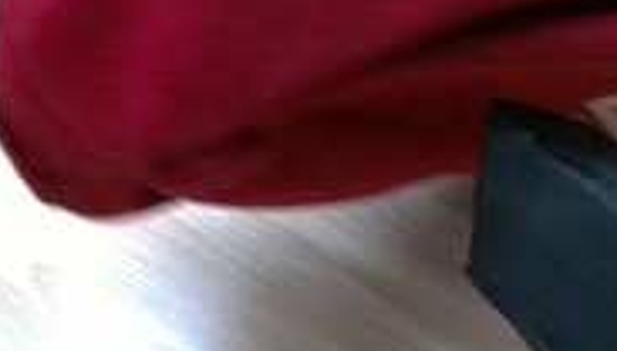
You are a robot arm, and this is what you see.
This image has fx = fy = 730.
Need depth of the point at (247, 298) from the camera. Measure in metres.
Estimated at 0.251 metres.
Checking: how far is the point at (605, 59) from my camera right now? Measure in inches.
I'd estimate 4.4 inches.
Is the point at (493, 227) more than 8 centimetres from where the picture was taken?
yes
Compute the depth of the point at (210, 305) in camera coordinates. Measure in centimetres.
25.0 centimetres, roughly.
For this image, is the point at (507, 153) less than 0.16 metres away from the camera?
yes
